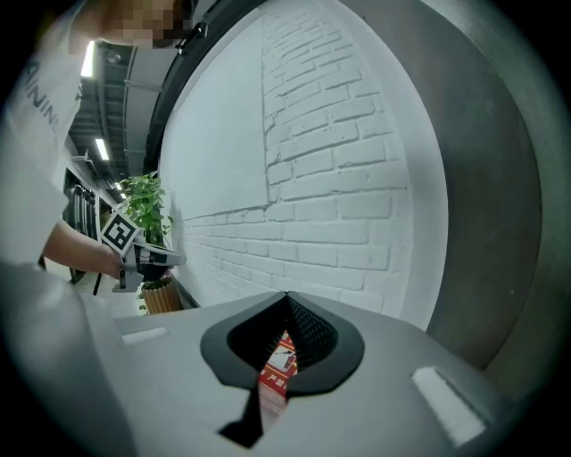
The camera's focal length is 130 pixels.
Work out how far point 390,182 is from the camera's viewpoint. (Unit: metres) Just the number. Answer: 0.239
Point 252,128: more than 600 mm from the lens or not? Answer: no
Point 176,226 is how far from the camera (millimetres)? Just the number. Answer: 1241
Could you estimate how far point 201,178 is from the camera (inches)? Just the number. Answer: 28.4
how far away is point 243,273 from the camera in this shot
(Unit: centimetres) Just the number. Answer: 57.5
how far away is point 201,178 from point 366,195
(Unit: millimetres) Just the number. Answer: 865
